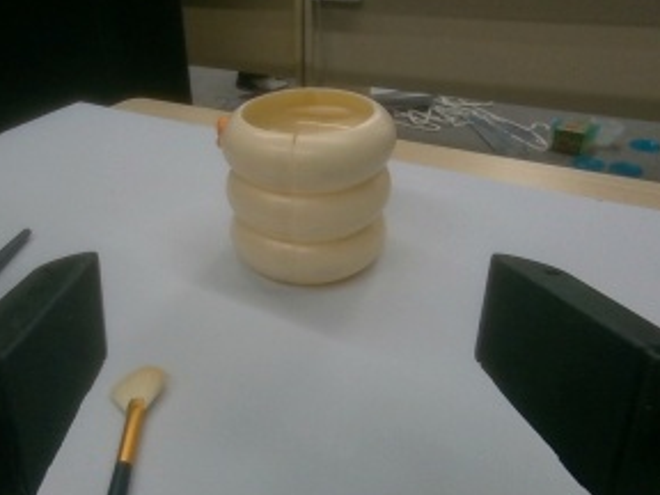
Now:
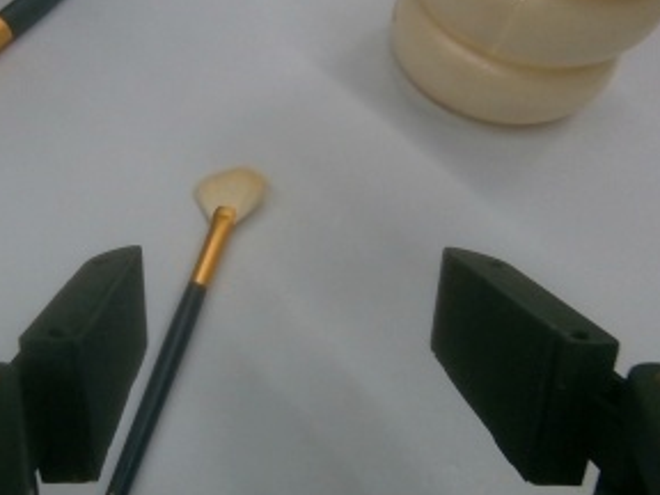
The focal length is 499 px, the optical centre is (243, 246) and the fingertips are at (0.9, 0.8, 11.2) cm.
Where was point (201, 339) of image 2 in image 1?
out of view
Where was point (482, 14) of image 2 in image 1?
[277, 219]
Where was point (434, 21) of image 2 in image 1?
[255, 231]
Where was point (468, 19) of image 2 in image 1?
[272, 223]
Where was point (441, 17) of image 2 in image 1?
[256, 228]
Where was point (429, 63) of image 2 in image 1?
[262, 257]
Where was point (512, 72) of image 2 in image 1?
[314, 247]
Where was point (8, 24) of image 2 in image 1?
out of view
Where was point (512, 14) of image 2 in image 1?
[293, 214]
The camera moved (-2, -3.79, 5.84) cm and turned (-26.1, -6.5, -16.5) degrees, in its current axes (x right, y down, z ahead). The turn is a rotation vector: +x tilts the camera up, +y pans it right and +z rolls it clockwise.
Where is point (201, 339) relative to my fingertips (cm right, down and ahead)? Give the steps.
Match in image 1: out of view, so can't triangulate
Depth by eye ≈ 17.4 cm
Right of the camera = (x - centre x) * depth / focal length = (201 - 243) * 17.4 / 499 = -1.5 cm
Down from the camera = (y - centre y) * depth / focal length = (339 - 246) * 17.4 / 499 = 3.2 cm
From the fingertips = (right, down, depth) - fingertips = (-1.5, 3.2, 17.4) - (0.9, 0.8, 11.2) = (-2.4, 2.4, 6.2) cm
Would the fingertips close on that exact spot? no
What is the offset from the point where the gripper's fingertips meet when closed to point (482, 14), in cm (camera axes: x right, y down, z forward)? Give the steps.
Match in image 1: (277, 219)
Lens distortion: small
Corrected for the turn = (277, 219) rotated by (26.1, 6.5, 16.5) degrees = (387, -9)
Parallax in x = 387 - 482 = -95 px
Pixels from centre = 387 - 243 = 144 px
Depth = (focal length * move right - pixels from centre * move ahead) / parallax = (499 * (-2) - 144 * 5.84) / (-95) = (-998 - 840.96) / (-95) = -1838.96 / (-95) = 19.4 cm
Right of the camera = (x - centre x) * depth / focal length = (482 - 243) * 19.4 / 499 = 9.3 cm
Down from the camera = (y - centre y) * depth / focal length = (14 - 246) * 19.4 / 499 = -9.0 cm
From the fingertips = (right, down, depth) - fingertips = (9.3, -9.0, 19.4) - (0.9, 0.8, 11.2) = (8.4, -9.8, 8.2) cm
Would the fingertips close on that exact spot? no
